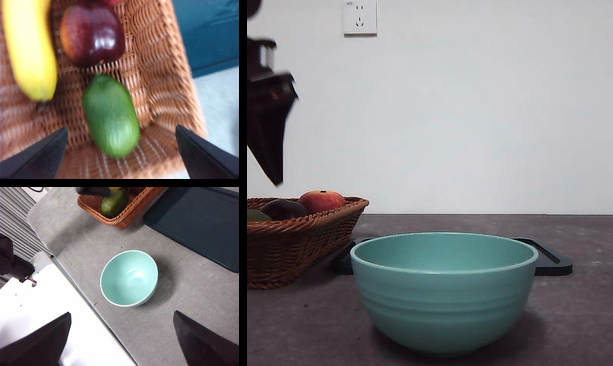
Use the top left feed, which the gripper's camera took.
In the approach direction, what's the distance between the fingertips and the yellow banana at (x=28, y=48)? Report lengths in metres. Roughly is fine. Along the gripper's pointing direction, the yellow banana at (x=28, y=48) lies ahead of the fingertips by 0.06 m.
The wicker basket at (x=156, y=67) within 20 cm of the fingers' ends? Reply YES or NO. YES
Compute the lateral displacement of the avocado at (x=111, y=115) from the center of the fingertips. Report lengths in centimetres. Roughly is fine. I need to move sideways to line up with the avocado at (x=111, y=115), and the move is 1 cm to the left.
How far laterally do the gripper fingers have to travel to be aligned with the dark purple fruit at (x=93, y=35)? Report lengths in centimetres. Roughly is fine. For the fingers to line up with the dark purple fruit at (x=93, y=35), the hand should shift 3 cm to the left.
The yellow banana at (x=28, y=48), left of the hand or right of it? To line up with the yellow banana at (x=28, y=48), the gripper must shift left.
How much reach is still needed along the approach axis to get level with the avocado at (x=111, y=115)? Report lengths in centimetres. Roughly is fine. Ignoring sideways offset, the avocado at (x=111, y=115) is ahead of the fingertips along the gripper's pointing direction by 3 cm.
